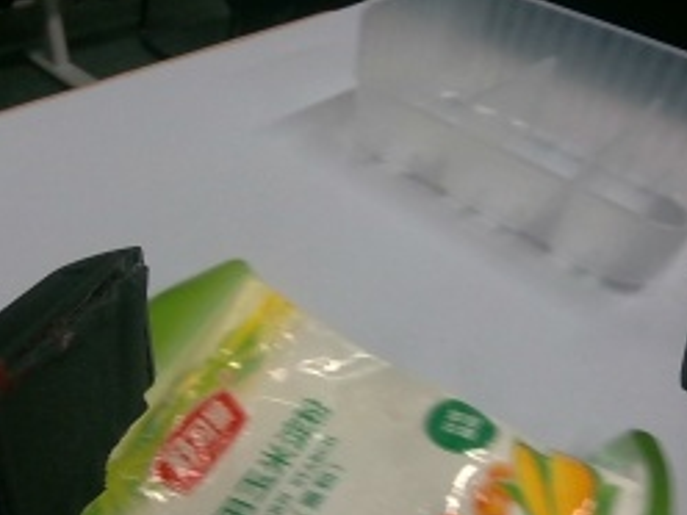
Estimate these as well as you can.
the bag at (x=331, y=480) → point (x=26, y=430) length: 6.0 in.
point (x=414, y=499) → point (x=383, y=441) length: 1.0 in.
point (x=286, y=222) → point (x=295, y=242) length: 0.7 in.
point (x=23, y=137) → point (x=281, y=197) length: 6.6 in.
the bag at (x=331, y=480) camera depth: 7.9 in.
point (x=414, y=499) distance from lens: 7.4 in.
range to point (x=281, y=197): 14.3 in.
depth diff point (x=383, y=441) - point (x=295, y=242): -4.9 in.
